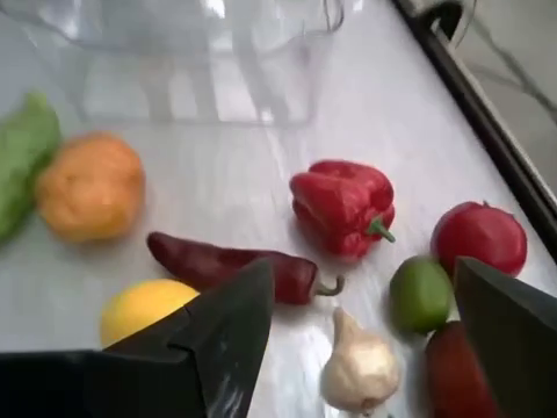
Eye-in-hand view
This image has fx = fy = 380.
> Still short of the lemon at (144, 308) after the jaws advance 0.25 metres straight ahead?
no
> how far is the garlic at (359, 366) away from the gripper tips
[m] Tell me briefly.
0.165 metres, roughly.
> How far is the red pepper at (342, 208) from where the fingertips are? [m] Answer in a sentence.
It's 0.177 metres.
> Estimate the straight-line distance from the gripper tips to the tomato at (480, 237). [m] Tell me briefly.
Something like 0.204 metres.
